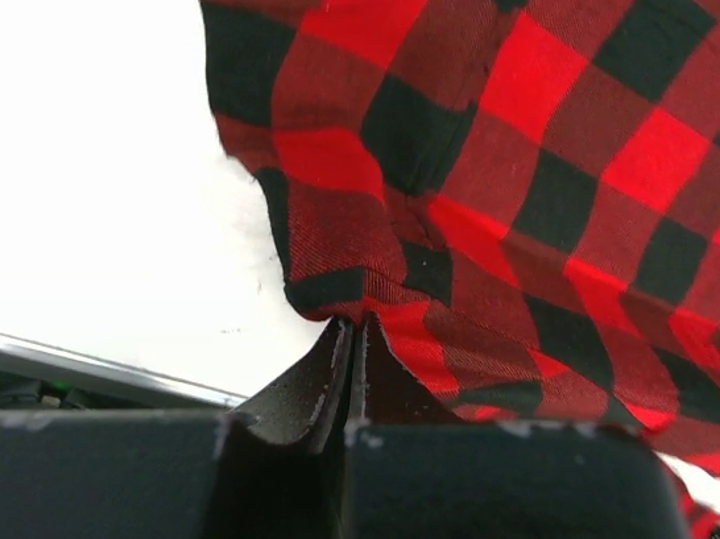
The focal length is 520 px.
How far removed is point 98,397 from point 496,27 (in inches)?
9.63

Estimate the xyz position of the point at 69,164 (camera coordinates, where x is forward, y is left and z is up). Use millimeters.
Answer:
(203, 112, 41)

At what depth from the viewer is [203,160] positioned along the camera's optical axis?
20.8cm

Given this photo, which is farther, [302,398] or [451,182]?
[451,182]

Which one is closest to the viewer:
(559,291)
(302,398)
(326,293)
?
(302,398)

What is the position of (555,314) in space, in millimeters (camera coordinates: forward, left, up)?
(235, -90, -21)

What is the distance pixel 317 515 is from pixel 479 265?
176 millimetres

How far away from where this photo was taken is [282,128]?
191 millimetres

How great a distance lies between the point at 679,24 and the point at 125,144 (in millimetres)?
226

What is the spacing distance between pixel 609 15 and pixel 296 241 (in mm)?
154

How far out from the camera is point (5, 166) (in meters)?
0.20

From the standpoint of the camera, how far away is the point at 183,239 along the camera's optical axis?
8.87 inches

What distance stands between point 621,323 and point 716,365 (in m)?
0.07

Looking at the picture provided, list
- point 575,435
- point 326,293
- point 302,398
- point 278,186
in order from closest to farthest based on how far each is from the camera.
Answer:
point 575,435 → point 302,398 → point 326,293 → point 278,186

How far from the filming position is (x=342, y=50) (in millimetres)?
181

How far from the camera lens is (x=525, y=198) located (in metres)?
0.23

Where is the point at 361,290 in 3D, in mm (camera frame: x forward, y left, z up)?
(155, -1, -6)

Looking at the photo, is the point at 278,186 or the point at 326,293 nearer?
the point at 326,293

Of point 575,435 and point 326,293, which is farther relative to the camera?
point 326,293

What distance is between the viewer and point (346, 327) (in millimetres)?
126

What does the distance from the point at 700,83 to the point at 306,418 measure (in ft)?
0.77

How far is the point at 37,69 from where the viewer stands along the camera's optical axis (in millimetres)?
184

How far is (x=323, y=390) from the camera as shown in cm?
8.7
